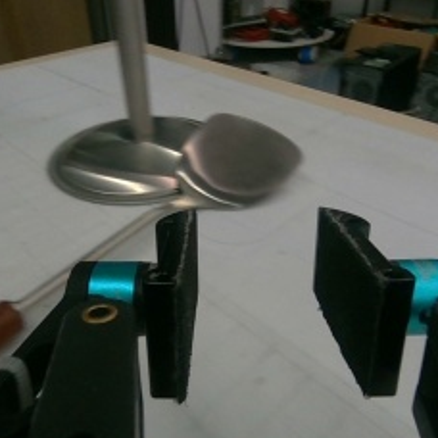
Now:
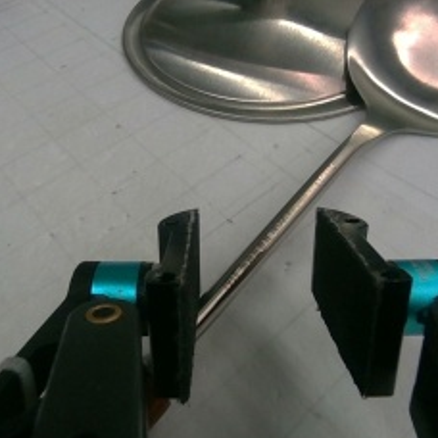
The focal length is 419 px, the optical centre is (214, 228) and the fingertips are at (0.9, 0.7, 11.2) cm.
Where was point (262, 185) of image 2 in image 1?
[115, 238]
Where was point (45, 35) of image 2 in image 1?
out of view
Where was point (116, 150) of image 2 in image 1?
[30, 222]
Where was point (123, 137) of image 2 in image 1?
[37, 215]
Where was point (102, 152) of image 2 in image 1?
[22, 223]
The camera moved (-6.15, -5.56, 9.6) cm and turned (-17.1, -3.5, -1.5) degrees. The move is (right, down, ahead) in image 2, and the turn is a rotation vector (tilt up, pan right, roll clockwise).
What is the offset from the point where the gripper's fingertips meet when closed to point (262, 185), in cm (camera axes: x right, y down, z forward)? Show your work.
In image 1: (115, 238)
Lens distortion: small
With the camera's turn undone = (115, 238) rotated by (17.1, 3.5, 1.5) degrees = (140, 108)
Parallax in x = 140 - 262 = -122 px
Pixels from centre = 140 - 214 = -74 px
Depth = (focal length * move right - pixels from centre * move ahead) / parallax = (419 * (-6.15) - (-74) * 9.6) / (-122) = (-2576.85 - (-710.4)) / (-122) = -1866.45 / (-122) = 15.3 cm
Right of the camera = (x - centre x) * depth / focal length = (262 - 214) * 15.3 / 419 = 1.8 cm
Down from the camera = (y - centre y) * depth / focal length = (185 - 228) * 15.3 / 419 = -1.6 cm
From the fingertips = (right, down, depth) - fingertips = (1.8, -1.6, 15.3) - (0.9, 0.7, 11.2) = (0.9, -2.3, 4.1) cm
Between the fingers? no
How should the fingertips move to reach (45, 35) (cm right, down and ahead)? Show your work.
In image 1: out of view, so can't triangulate
Depth ≈ 21.6 cm
Right of the camera = (x - centre x) * depth / focal length = (45 - 214) * 21.6 / 419 = -8.7 cm
Down from the camera = (y - centre y) * depth / focal length = (35 - 228) * 21.6 / 419 = -9.9 cm
From the fingertips = (right, down, depth) - fingertips = (-8.7, -9.9, 21.6) - (0.9, 0.7, 11.2) = (-9.6, -10.6, 10.4) cm
Between the fingers? no
